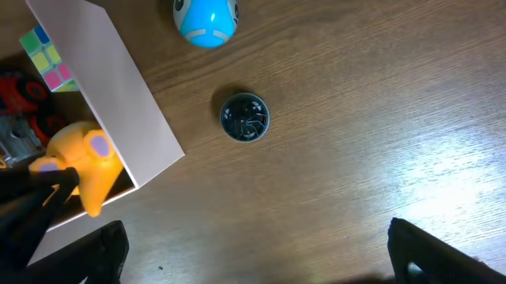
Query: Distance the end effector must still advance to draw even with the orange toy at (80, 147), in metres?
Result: 0.119 m
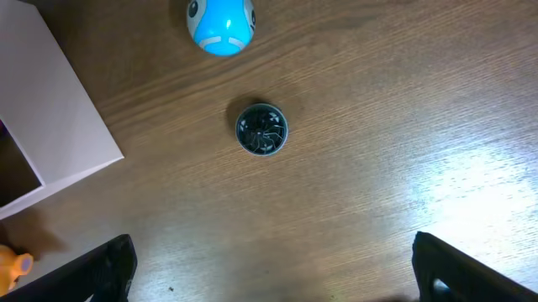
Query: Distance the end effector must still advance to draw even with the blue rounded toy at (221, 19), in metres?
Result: 0.171 m
